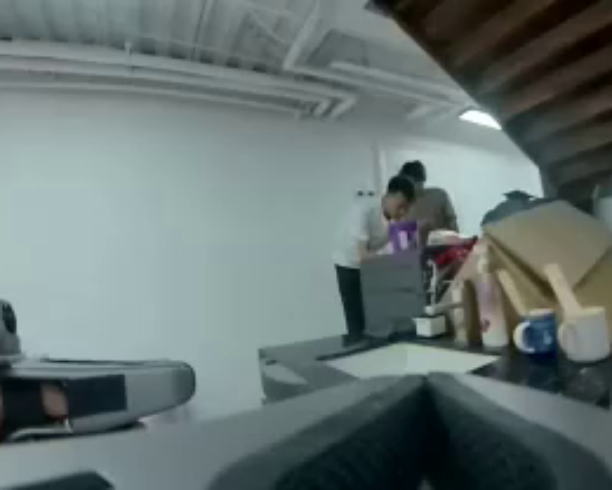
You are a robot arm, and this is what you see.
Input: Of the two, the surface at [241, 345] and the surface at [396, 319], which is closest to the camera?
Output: The surface at [396, 319].
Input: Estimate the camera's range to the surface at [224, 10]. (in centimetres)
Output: 226 centimeters.
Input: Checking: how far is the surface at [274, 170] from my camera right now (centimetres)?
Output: 301 centimeters.
